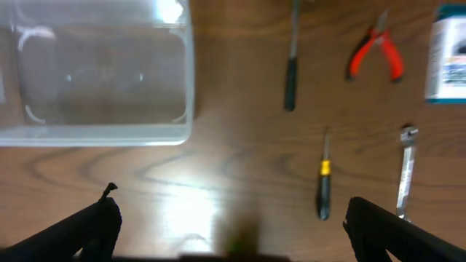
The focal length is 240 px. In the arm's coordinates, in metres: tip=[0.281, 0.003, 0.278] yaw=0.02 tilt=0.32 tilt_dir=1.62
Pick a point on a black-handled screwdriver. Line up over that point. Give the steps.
Black-handled screwdriver: pixel (290, 73)
Going straight down, the gripper lands at: (233, 132)
Gap right in the image ≈ 0.088 m
Gap up in the image ≈ 0.094 m
Image right, in the arm's axes = (cos(yaw), sin(yaw)) = (cos(0.02), sin(0.02)) = (1.000, 0.020)
Image up, in the arm's axes = (-sin(yaw), cos(yaw)) = (-0.020, 1.000)
Move = gap right × image right + gap up × image up = 0.088 × (1.000, 0.020) + 0.094 × (-0.020, 1.000) = (0.086, 0.096) m
Goal = tip + move = (0.281, 0.003) + (0.086, 0.096) = (0.367, 0.099) m
Distance to move = √(0.086² + 0.096²) = 0.129 m
Lined up before the move (within 0.02 m)? 0.129 ≥ 0.02, so no
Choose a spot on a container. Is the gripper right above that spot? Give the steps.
Container: pixel (95, 136)
Going straight down, the gripper lands at: (233, 132)
Gap right in the image ≈ -0.231 m
Gap up in the image ≈ -0.009 m
Image right, in the arm's axes = (cos(yaw), sin(yaw)) = (cos(0.02), sin(0.02)) = (1.000, 0.020)
Image up, in the arm's axes = (-sin(yaw), cos(yaw)) = (-0.020, 1.000)
Move = gap right × image right + gap up × image up = -0.231 × (1.000, 0.020) + (-0.009) × (-0.020, 1.000) = (-0.231, -0.014) m
Goal = tip + move = (0.281, 0.003) + (-0.231, -0.014) = (0.050, -0.011) m
Distance to move = √((-0.231)² + (-0.014)²) = 0.231 m
Lined up (within 0.02 m)? 0.231 ≥ 0.02, so no
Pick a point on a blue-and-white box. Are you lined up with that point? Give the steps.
Blue-and-white box: pixel (448, 54)
Going straight down, the gripper lands at: (233, 132)
Gap right in the image ≈ 0.314 m
Gap up in the image ≈ 0.121 m
Image right, in the arm's axes = (cos(yaw), sin(yaw)) = (cos(0.02), sin(0.02)) = (1.000, 0.020)
Image up, in the arm's axes = (-sin(yaw), cos(yaw)) = (-0.020, 1.000)
Move = gap right × image right + gap up × image up = 0.314 × (1.000, 0.020) + 0.121 × (-0.020, 1.000) = (0.312, 0.127) m
Goal = tip + move = (0.281, 0.003) + (0.312, 0.127) = (0.593, 0.130) m
Distance to move = √(0.312² + 0.127²) = 0.337 m
Lined up (within 0.02 m)? 0.337 ≥ 0.02, so no
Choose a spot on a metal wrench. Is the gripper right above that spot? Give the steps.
Metal wrench: pixel (405, 169)
Going straight down, the gripper lands at: (233, 132)
Gap right in the image ≈ 0.285 m
Gap up in the image ≈ -0.059 m
Image right, in the arm's axes = (cos(yaw), sin(yaw)) = (cos(0.02), sin(0.02)) = (1.000, 0.020)
Image up, in the arm's axes = (-sin(yaw), cos(yaw)) = (-0.020, 1.000)
Move = gap right × image right + gap up × image up = 0.285 × (1.000, 0.020) + (-0.059) × (-0.020, 1.000) = (0.286, -0.053) m
Goal = tip + move = (0.281, 0.003) + (0.286, -0.053) = (0.567, -0.050) m
Distance to move = √(0.286² + (-0.053)²) = 0.291 m
Lined up (within 0.02 m)? 0.291 ≥ 0.02, so no
